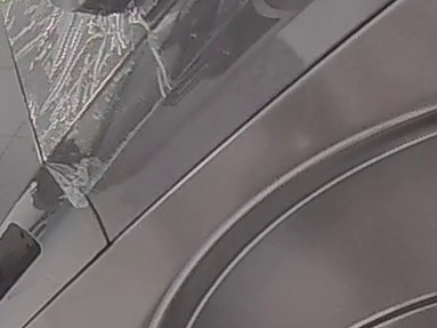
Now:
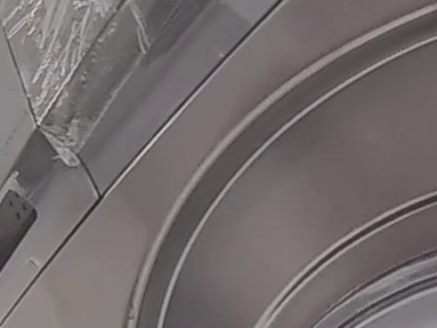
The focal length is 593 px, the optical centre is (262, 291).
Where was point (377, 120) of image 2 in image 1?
[423, 200]
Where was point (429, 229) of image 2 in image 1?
out of view
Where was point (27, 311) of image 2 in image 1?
out of view
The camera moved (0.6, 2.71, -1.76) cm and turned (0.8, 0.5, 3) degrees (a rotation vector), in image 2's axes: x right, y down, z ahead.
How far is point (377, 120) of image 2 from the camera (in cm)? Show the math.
Match in image 1: (423, 200)
Lens distortion: too large to triangulate
Estimated depth ≈ 17.4 cm
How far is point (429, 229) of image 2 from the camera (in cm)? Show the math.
Match in image 1: out of view, so can't triangulate
Estimated depth ≈ 18.1 cm
